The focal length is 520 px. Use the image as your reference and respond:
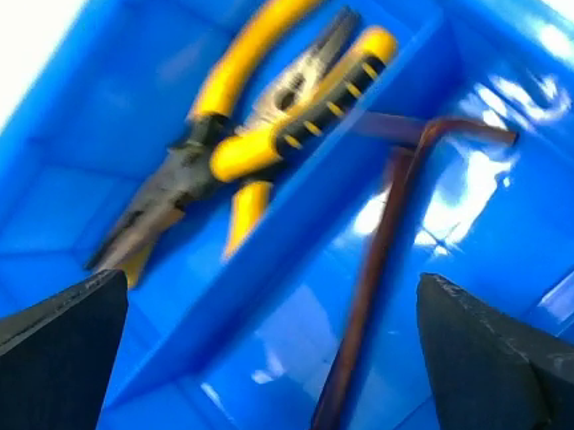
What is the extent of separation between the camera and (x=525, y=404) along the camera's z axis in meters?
0.08

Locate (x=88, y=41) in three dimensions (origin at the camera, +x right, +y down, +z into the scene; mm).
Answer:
(-66, -58, 175)

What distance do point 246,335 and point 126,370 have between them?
53 mm

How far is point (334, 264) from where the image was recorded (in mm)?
219

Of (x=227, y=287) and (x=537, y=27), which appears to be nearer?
(x=537, y=27)

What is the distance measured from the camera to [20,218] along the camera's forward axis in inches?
8.28

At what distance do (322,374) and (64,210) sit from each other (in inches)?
5.18

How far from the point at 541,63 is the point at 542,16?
0.41 inches

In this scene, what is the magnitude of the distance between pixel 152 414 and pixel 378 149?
13.6 centimetres

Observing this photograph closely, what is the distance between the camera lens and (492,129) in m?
0.19

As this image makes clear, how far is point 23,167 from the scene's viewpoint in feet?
0.63

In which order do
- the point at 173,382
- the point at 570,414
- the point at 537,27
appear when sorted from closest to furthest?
the point at 570,414 < the point at 537,27 < the point at 173,382

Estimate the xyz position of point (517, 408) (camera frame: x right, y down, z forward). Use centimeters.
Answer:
(3.7, 3.1, 8.3)

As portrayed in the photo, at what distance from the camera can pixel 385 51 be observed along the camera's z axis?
0.628ft

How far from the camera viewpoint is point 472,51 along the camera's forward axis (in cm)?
16.0

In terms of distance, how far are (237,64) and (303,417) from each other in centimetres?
15.4

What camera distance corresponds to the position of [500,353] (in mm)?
90

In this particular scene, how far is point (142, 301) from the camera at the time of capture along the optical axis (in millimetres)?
254

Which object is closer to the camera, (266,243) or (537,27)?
(537,27)

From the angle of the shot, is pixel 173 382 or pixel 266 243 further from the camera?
pixel 173 382

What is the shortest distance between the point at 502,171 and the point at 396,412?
103 mm

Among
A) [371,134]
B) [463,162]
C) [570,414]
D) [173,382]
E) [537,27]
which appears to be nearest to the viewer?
[570,414]

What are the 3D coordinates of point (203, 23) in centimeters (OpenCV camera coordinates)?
(-3.2, -7.5, 20.4)
